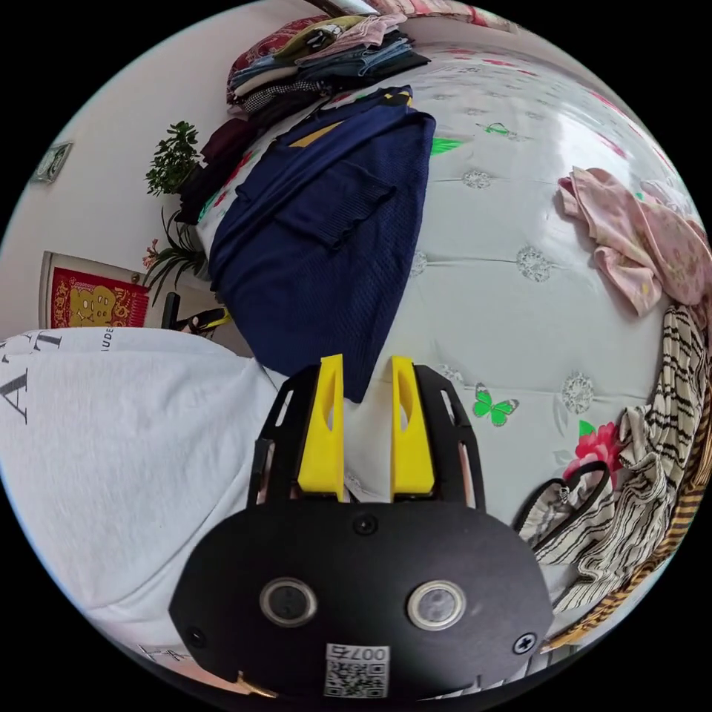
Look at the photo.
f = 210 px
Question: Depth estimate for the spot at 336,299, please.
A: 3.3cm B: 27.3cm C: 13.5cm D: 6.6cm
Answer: B

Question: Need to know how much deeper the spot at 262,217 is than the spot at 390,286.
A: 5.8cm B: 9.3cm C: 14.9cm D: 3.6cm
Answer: C

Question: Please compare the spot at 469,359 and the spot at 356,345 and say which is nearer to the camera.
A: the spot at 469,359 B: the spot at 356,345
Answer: A

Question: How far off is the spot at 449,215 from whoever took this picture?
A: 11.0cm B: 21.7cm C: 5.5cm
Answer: B

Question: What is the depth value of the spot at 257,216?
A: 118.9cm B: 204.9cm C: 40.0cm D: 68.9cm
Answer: C

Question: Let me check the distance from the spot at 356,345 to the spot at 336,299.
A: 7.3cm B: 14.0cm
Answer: A

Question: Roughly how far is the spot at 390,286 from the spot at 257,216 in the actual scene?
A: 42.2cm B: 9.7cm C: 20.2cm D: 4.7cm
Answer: A

